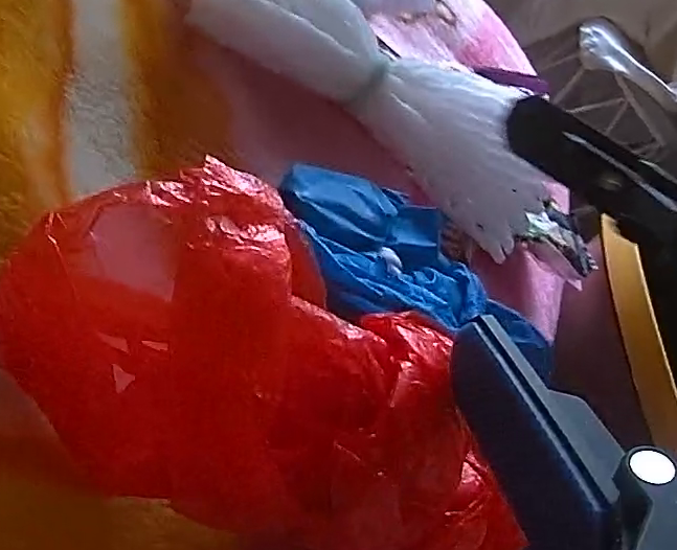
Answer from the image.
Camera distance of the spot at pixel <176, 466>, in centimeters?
About 10.2 cm.
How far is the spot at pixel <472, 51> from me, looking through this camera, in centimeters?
About 37.3 cm.
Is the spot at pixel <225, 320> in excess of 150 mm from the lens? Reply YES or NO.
NO.
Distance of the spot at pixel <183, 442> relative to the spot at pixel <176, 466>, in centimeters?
About 0.5 cm.
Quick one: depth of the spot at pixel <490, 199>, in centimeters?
About 21.8 cm.
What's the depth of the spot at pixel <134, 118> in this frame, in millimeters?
About 156 mm.
